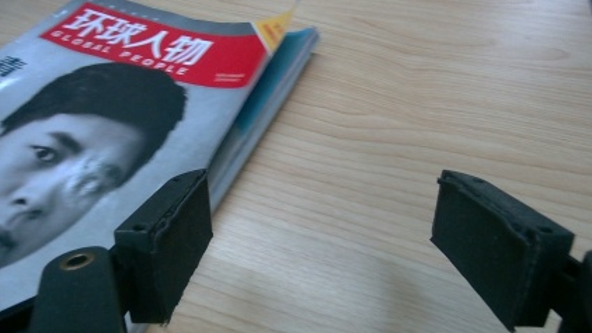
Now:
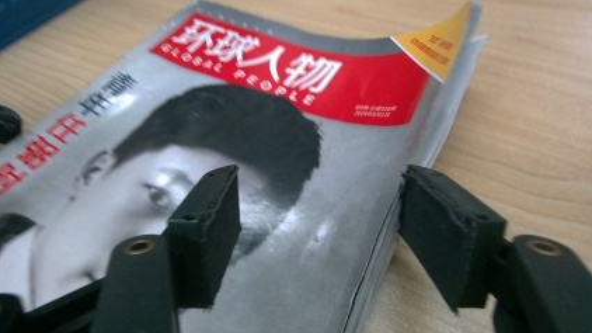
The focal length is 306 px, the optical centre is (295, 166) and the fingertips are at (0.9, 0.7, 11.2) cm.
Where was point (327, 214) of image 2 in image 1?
[184, 152]
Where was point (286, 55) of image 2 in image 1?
[168, 37]
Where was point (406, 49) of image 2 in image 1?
[259, 32]
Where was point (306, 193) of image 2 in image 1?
[169, 139]
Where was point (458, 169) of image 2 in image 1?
[293, 113]
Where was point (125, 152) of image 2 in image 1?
[14, 122]
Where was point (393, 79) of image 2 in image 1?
[246, 54]
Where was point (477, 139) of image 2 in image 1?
[310, 92]
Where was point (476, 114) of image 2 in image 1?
[312, 74]
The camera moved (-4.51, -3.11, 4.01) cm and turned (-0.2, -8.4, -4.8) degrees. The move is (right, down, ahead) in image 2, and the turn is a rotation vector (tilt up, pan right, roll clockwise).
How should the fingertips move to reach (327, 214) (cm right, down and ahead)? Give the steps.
Same point in image 1: (184, 152)
Lens distortion: small
Corrected for the turn = (184, 152) rotated by (0.2, 8.4, 4.8) degrees = (234, 144)
Parallax in x = 234 - 327 = -93 px
Pixels from centre = 234 - 295 = -61 px
Depth = (focal length * move right - pixels from centre * move ahead) / parallax = (306 * (-4.51) - (-61) * 4.01) / (-93) = (-1380.06 - (-244.61)) / (-93) = -1135.45 / (-93) = 12.2 cm
Right of the camera = (x - centre x) * depth / focal length = (327 - 295) * 12.2 / 306 = 1.3 cm
Down from the camera = (y - centre y) * depth / focal length = (214 - 166) * 12.2 / 306 = 1.9 cm
From the fingertips = (right, down, depth) - fingertips = (1.3, 1.9, 12.2) - (0.9, 0.7, 11.2) = (0.4, 1.2, 1.0) cm
Between the fingers? maybe
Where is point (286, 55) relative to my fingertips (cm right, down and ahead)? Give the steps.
Same point in image 1: (168, 37)
Lens distortion: small
Corrected for the turn = (168, 37) rotated by (0.2, 8.4, 4.8) degrees = (228, 34)
Parallax in x = 228 - 286 = -58 px
Pixels from centre = 228 - 295 = -67 px
Depth = (focal length * move right - pixels from centre * move ahead) / parallax = (306 * (-4.51) - (-67) * 4.01) / (-58) = (-1380.06 - (-268.67)) / (-58) = -1111.39 / (-58) = 19.2 cm
Right of the camera = (x - centre x) * depth / focal length = (286 - 295) * 19.2 / 306 = -0.6 cm
Down from the camera = (y - centre y) * depth / focal length = (55 - 166) * 19.2 / 306 = -7.0 cm
From the fingertips = (right, down, depth) - fingertips = (-0.6, -7.0, 19.2) - (0.9, 0.7, 11.2) = (-1.5, -7.7, 8.0) cm
Between the fingers? no
